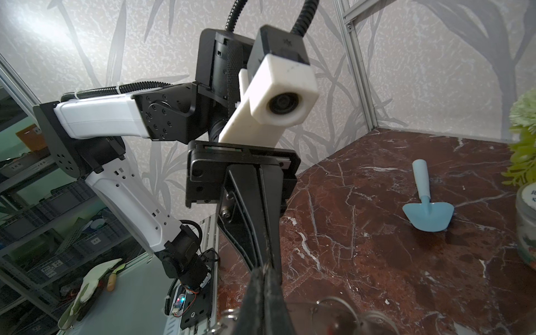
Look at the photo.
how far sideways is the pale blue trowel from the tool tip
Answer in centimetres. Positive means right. +31.4
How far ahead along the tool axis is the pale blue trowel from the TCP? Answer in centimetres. 21.0
